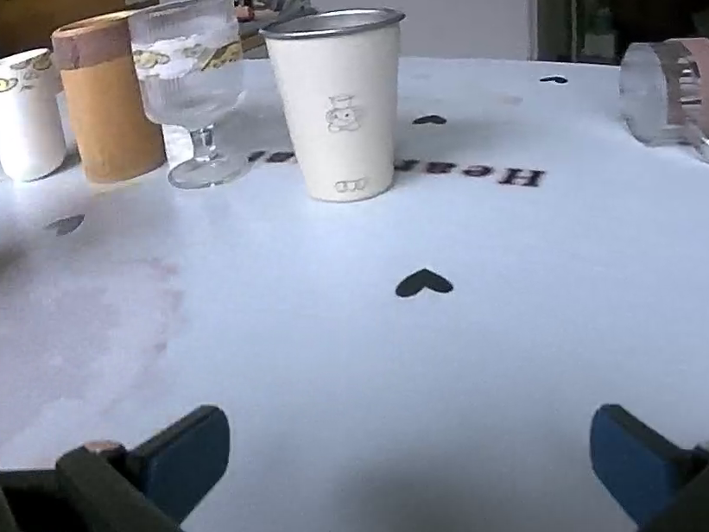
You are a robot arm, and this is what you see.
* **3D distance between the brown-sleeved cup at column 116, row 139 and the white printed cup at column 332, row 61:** 19.8 centimetres
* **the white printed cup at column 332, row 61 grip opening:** 6.2 centimetres
